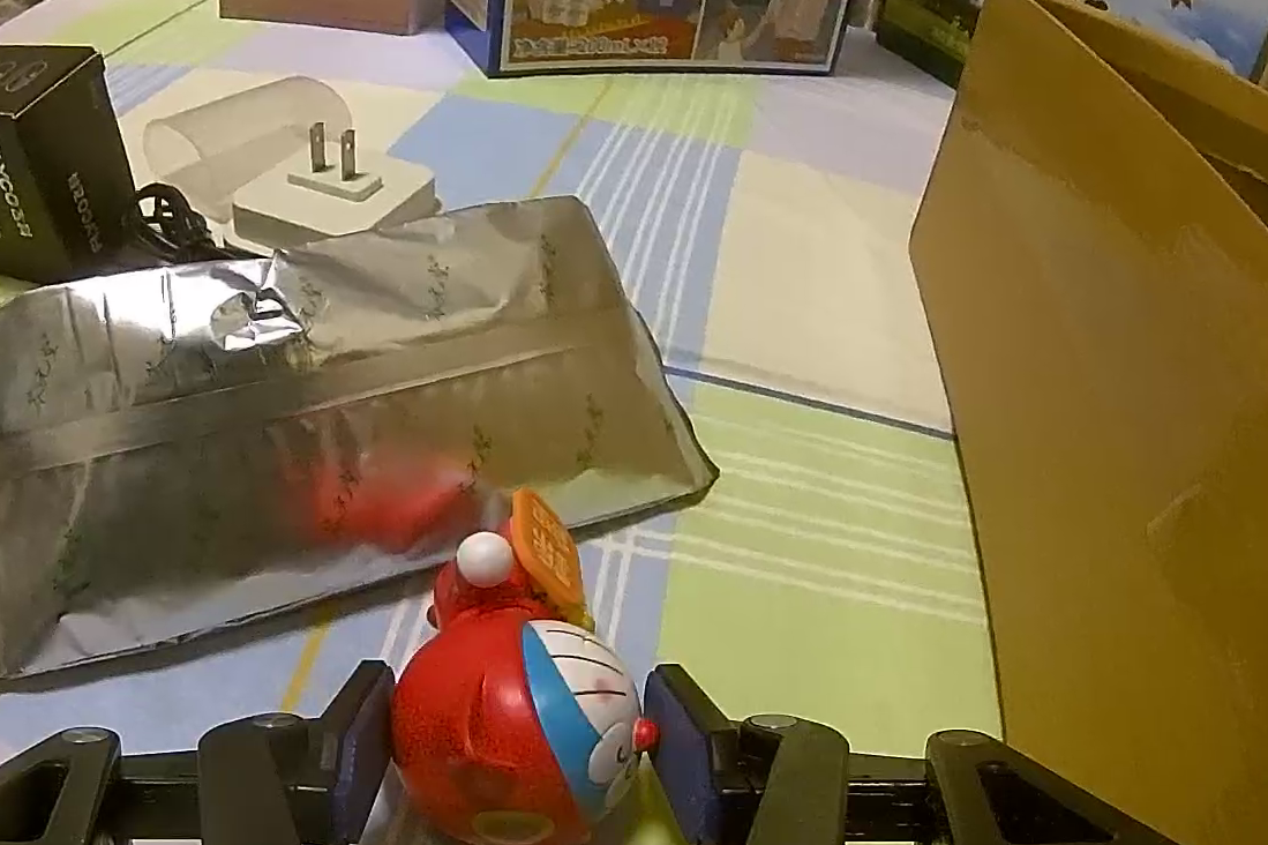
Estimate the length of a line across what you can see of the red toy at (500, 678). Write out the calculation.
Real size ≈ 3.8 cm
Edges: (425, 640), (640, 749)
Size in the image = √((640 − 425)² + (749 − 640)²) = 241 px
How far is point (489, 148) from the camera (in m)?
0.359
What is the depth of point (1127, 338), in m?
0.151
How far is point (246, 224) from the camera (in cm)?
27.0
